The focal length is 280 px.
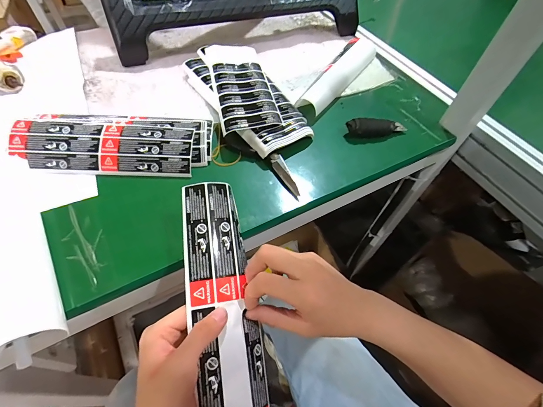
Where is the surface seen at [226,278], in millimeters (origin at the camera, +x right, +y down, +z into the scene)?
(-44, 73, 278)

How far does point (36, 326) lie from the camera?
0.841 ft

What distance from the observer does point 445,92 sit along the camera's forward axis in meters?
0.500

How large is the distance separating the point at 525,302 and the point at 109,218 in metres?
1.004

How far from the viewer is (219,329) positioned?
248 mm

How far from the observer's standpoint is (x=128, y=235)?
0.337 meters

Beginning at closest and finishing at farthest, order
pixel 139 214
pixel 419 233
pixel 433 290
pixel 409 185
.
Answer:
pixel 139 214
pixel 409 185
pixel 433 290
pixel 419 233

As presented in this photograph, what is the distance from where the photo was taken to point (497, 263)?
77.1 cm

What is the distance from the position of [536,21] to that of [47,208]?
2.024 ft

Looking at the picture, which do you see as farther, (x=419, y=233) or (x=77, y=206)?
(x=419, y=233)

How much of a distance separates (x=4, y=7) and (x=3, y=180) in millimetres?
1645

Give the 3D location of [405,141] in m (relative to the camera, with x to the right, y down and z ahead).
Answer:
(0.209, -0.097, 0.444)

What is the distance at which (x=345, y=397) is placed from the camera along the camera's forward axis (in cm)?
41.0

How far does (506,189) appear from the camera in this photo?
0.455 metres

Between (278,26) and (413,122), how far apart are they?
14.68 inches

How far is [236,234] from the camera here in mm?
300

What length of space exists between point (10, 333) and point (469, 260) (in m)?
1.012

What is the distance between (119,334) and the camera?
0.937m

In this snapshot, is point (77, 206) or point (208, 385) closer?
point (208, 385)

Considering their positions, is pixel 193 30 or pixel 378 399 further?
pixel 193 30

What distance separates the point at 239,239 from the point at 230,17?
0.449m

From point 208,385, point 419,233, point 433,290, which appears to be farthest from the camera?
point 419,233

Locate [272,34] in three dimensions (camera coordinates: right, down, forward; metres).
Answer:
(0.002, -0.361, 0.607)
